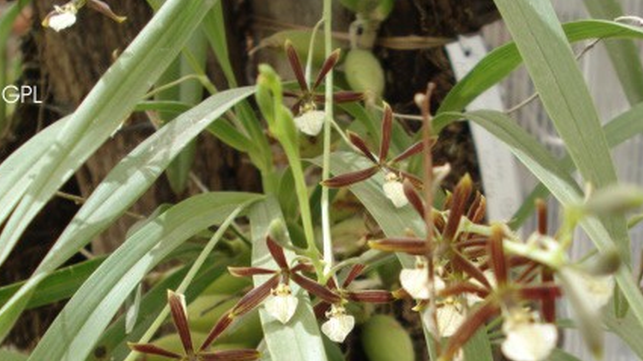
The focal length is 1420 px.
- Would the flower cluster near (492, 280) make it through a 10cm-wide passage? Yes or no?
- Yes.
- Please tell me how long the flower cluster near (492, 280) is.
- 8.2cm.
